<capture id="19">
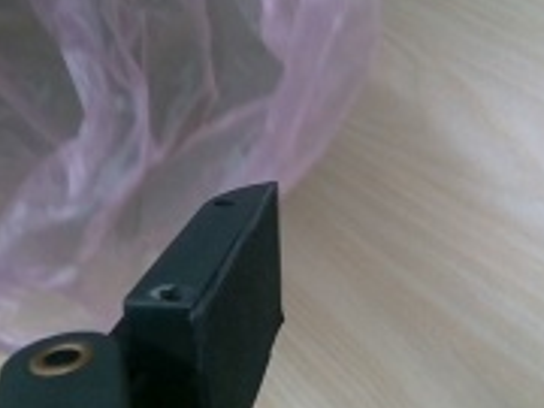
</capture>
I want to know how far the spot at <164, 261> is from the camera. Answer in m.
0.081
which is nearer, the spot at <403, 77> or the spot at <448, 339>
spot at <448, 339>
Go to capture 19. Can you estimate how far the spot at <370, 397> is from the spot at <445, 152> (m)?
0.086
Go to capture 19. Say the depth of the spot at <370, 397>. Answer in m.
0.185
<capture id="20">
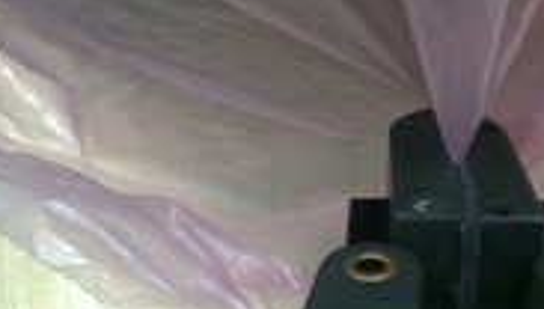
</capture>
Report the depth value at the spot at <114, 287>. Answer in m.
0.215
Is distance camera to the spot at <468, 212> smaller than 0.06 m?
no
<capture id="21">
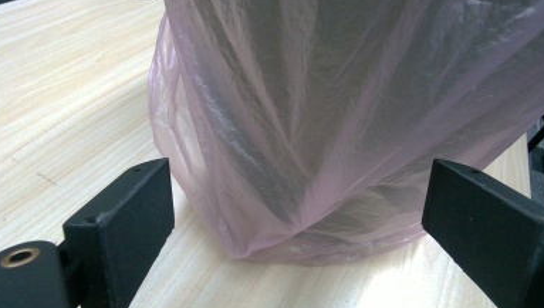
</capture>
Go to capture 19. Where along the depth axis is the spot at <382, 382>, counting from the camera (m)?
0.186
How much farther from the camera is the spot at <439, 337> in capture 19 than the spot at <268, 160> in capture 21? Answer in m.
0.053
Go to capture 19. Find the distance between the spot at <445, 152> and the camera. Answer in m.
0.220
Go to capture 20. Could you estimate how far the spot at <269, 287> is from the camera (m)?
0.195
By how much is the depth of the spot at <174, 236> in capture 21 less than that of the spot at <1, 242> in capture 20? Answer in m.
0.043
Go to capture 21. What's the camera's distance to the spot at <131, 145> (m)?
0.247
